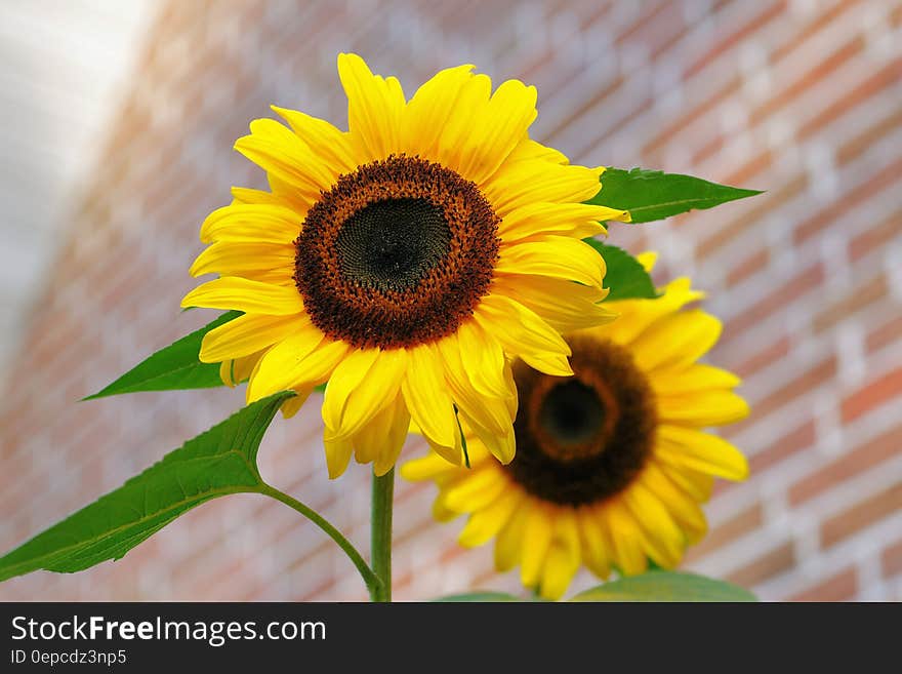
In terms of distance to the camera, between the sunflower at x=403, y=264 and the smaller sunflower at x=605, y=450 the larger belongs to the smaller sunflower.
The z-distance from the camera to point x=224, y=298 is 24.3 inches.
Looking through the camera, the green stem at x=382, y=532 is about 25.1 inches away.
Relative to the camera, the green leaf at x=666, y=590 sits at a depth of 27.7 inches.
